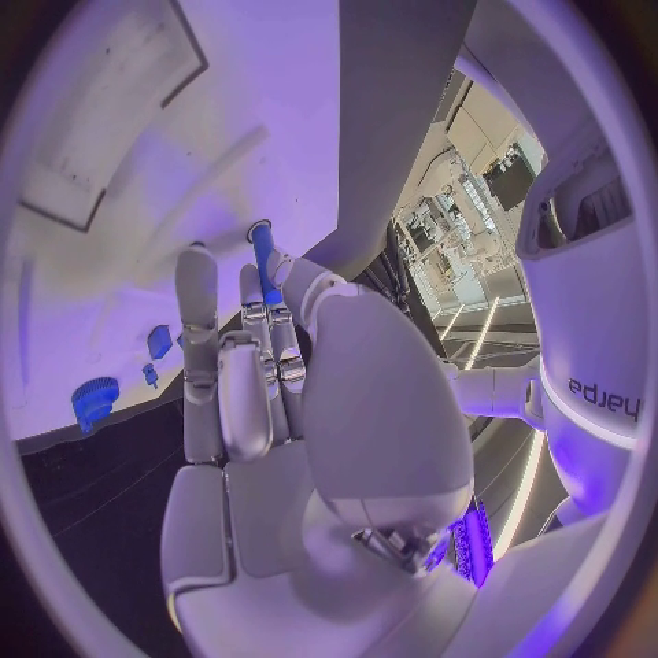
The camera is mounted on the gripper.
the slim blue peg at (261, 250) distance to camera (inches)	4.8
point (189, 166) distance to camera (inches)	2.4
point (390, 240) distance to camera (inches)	23.4
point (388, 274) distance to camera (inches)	27.4
